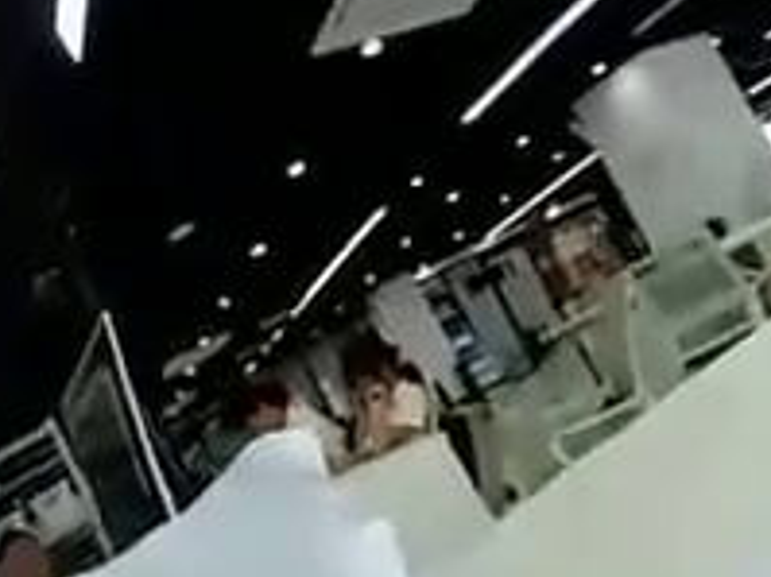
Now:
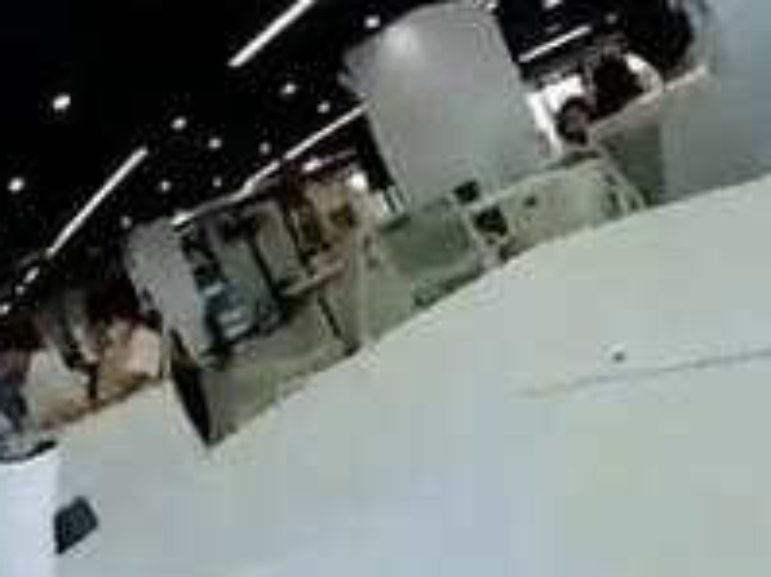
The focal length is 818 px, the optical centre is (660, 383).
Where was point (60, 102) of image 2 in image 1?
[295, 169]
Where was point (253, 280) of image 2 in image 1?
[501, 329]
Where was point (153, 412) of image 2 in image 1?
[426, 462]
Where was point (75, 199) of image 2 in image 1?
[318, 260]
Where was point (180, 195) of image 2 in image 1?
[422, 251]
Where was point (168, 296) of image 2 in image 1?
[418, 347]
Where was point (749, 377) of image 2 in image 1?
out of view
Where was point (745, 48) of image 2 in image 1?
out of view
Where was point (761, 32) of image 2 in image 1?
out of view
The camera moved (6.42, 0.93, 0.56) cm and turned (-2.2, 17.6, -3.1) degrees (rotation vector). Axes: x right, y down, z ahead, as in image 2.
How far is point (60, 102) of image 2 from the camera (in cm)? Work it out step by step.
Match in image 1: (295, 169)
Lens distortion: too large to triangulate
Depth ≈ 386.7 cm
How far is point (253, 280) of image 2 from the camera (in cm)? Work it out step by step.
Match in image 1: (501, 329)
Lens distortion: too large to triangulate
Depth ≈ 497.2 cm
